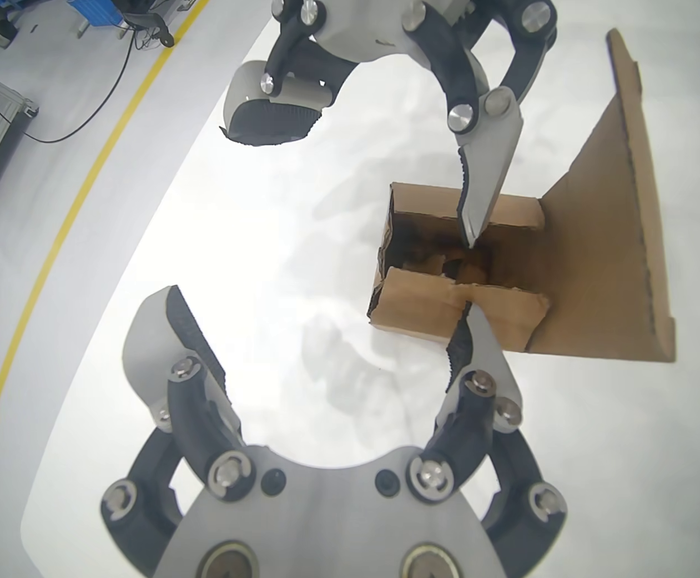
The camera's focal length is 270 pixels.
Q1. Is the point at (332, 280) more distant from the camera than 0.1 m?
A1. yes

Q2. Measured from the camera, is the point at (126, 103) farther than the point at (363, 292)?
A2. yes

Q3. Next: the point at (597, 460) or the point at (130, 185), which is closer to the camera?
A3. The point at (597, 460) is closer to the camera.

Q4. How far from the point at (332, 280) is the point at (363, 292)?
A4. It comes to 0.03 m.

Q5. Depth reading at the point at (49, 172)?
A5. 1.45 m from the camera.

